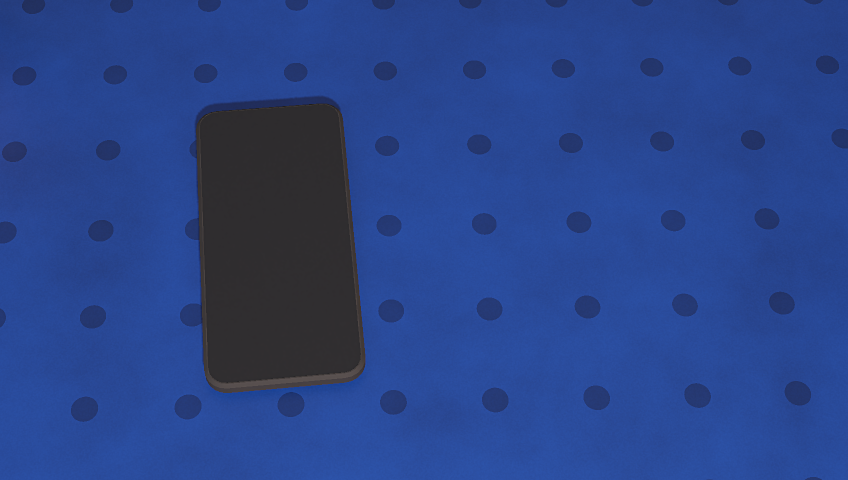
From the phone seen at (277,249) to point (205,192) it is 0.046 m.
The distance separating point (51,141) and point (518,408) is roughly 0.259 m.
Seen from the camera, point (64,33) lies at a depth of 0.712 m.
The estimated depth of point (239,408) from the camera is 0.614 m.
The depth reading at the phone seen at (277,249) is 0.644 m.
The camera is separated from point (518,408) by 0.617 m.
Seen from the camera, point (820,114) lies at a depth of 0.698 m.
